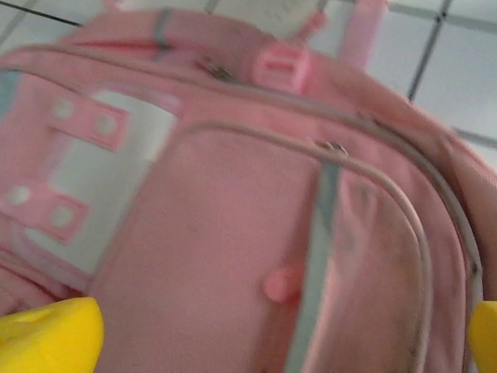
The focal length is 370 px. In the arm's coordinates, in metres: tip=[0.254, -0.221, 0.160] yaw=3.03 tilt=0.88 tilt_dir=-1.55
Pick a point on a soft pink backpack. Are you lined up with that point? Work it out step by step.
Soft pink backpack: at (284, 240)
Where the gripper would land if lowered straight down: (304, 327)
Offset right in the picture ≈ -0.009 m
Offset up in the picture ≈ 0.038 m
Picture right, in the arm's axes = (cos(yaw), sin(yaw)) = (cos(3.03), sin(3.03)) = (-0.994, 0.111)
Picture up, in the arm's axes = (-sin(yaw), cos(yaw)) = (-0.111, -0.994)
Move = offset right * picture right + offset up * picture up = -0.009 * (-0.994, 0.111) + 0.038 * (-0.111, -0.994) = (0.005, -0.039) m
Goal = tip + move = (0.254, -0.221) + (0.005, -0.039) = (0.259, -0.260) m
Distance to move = sqrt(0.005^2 + (-0.039)^2) = 0.039 m
Lined up (within 0.02 m)? 0.039 >= 0.02, so no
